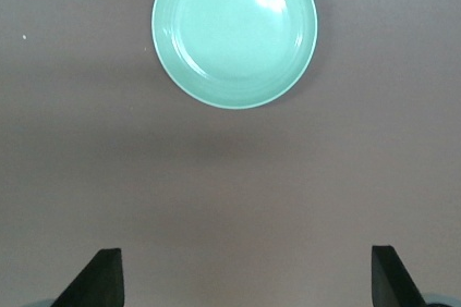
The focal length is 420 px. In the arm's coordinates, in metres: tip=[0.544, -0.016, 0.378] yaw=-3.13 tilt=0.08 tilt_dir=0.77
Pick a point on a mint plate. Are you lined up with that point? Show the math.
Mint plate: pixel (234, 22)
Spot straight below the gripper: (282, 95)
Error right in the image: about -0.057 m
Error up in the image: about 0.093 m
Image right, in the arm's axes = (cos(yaw), sin(yaw)) = (cos(-3.13), sin(-3.13)) = (-1.000, -0.012)
Image up, in the arm's axes = (-sin(yaw), cos(yaw)) = (0.012, -1.000)
Move = error right * image right + error up * image up = -0.057 * (-1.000, -0.012) + 0.093 * (0.012, -1.000) = (0.058, -0.092) m
New position = tip + move = (0.544, -0.016) + (0.058, -0.092) = (0.602, -0.108) m
Length of the move = sqrt(0.058^2 + (-0.092)^2) = 0.109 m
Lined up (within 0.02 m)? 0.109 >= 0.02, so no
